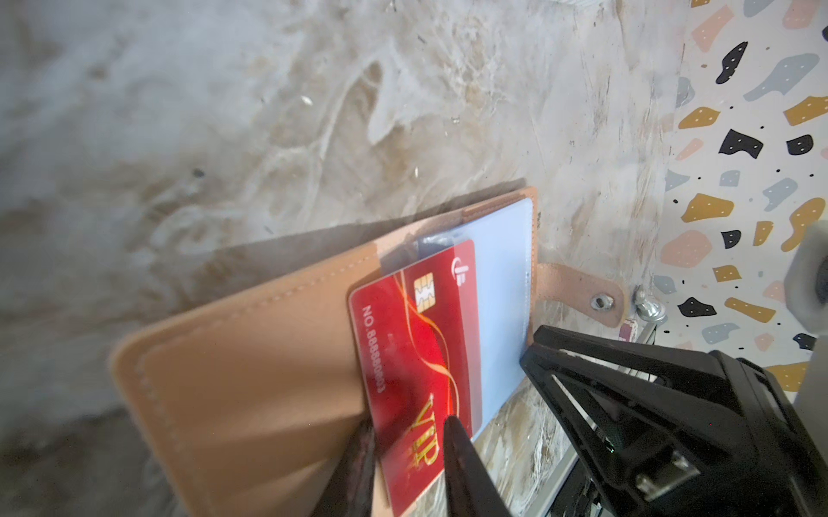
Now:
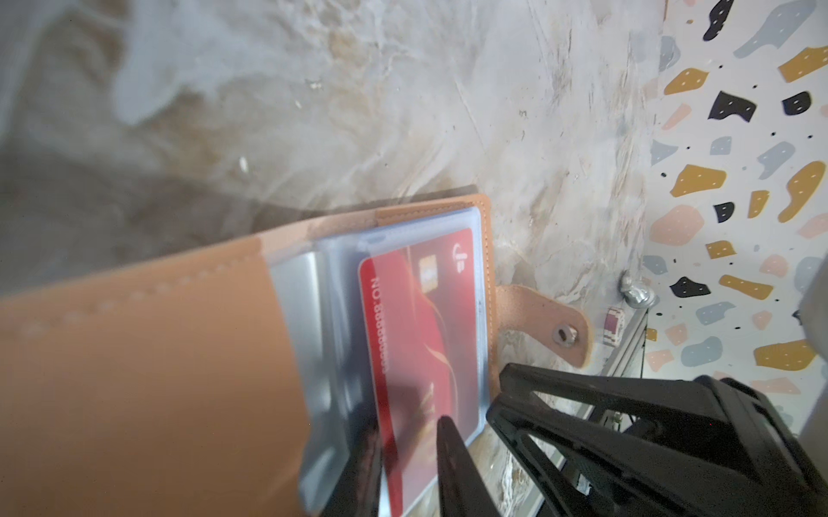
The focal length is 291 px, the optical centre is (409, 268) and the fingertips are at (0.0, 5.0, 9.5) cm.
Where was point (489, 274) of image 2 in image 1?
[534, 255]
